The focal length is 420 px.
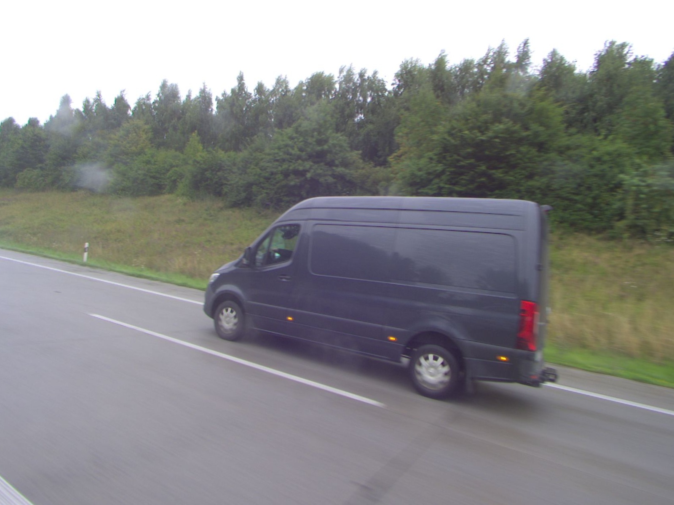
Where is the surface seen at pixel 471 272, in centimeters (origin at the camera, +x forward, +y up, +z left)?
(537, -24, -171)

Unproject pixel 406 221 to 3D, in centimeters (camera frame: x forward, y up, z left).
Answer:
(591, 42, -97)

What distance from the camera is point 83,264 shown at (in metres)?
19.6

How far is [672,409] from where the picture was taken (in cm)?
691

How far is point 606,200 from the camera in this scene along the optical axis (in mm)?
19649

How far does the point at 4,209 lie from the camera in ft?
132

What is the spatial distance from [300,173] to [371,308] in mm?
24470

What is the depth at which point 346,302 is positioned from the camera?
615cm

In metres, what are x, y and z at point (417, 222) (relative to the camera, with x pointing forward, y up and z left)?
(5.82, 0.40, -1.11)

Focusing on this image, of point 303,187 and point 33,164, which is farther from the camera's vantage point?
point 33,164

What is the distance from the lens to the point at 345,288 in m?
6.13

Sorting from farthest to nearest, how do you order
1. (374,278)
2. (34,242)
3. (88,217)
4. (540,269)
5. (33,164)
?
(33,164), (88,217), (34,242), (374,278), (540,269)

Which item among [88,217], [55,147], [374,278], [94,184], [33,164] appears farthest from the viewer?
[33,164]

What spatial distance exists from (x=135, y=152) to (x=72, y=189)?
10.2 meters

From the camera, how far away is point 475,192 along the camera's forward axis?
891 inches

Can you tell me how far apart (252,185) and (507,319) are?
92.3 ft

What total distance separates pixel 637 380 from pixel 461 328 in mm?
6482

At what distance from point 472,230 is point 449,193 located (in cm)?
1926

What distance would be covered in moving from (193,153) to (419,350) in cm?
3894

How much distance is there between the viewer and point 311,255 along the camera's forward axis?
6586mm

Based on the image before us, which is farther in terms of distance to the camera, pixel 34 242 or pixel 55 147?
pixel 55 147

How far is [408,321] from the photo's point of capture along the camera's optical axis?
5647mm

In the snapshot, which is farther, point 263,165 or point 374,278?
point 263,165
